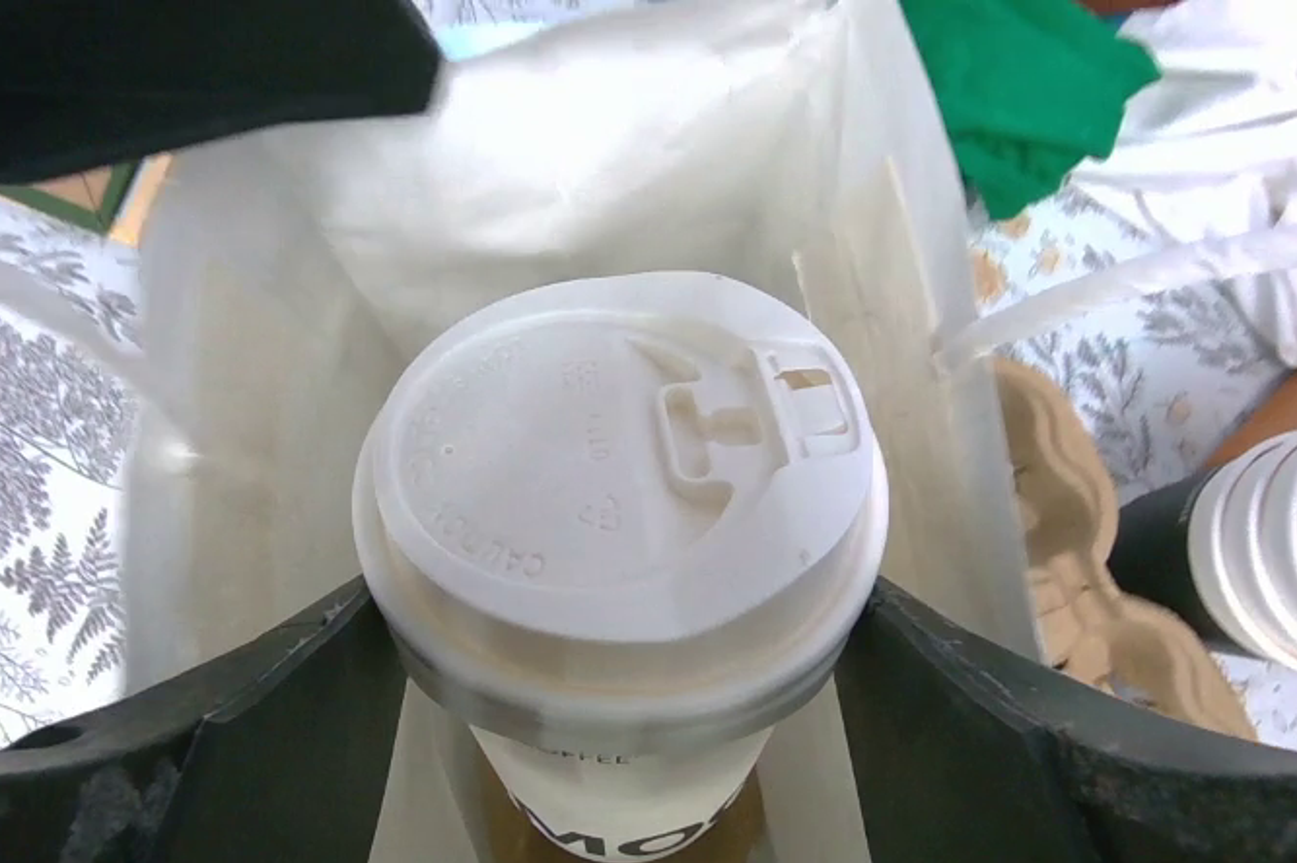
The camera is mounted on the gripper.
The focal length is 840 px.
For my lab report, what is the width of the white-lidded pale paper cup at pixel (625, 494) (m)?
Around 0.081 m across.
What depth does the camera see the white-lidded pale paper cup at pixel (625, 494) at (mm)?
Depth: 126 mm.
